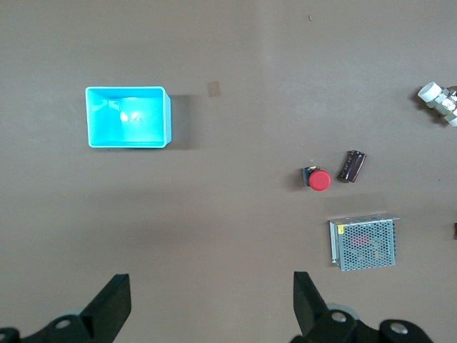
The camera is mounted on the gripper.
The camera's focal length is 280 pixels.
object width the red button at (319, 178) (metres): 0.038
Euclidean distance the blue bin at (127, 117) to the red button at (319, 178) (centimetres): 39.9
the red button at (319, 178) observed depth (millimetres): 499
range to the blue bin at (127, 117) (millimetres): 567
